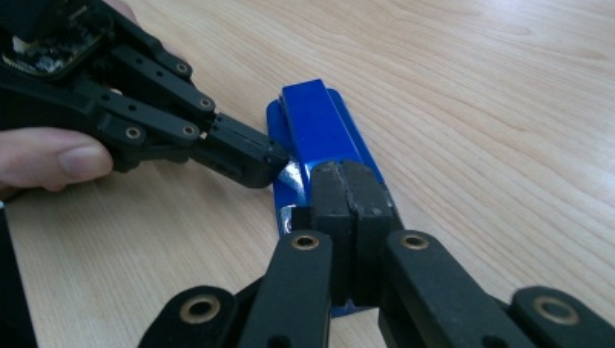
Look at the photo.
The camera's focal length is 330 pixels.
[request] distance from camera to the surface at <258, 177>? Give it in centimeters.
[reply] 16.2 cm
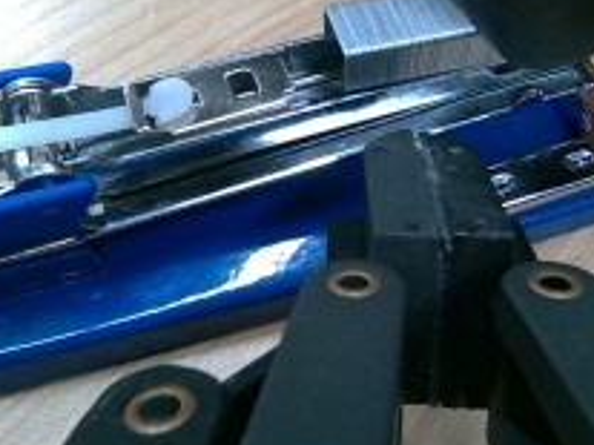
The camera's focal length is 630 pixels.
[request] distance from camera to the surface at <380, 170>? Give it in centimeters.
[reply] 8.0 cm
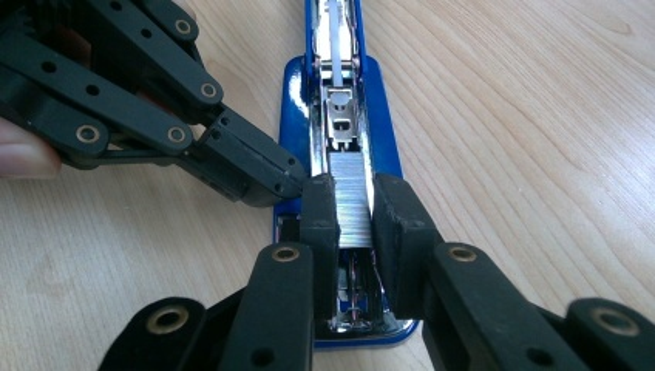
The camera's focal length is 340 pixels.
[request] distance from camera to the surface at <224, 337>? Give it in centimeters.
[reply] 6.2 cm
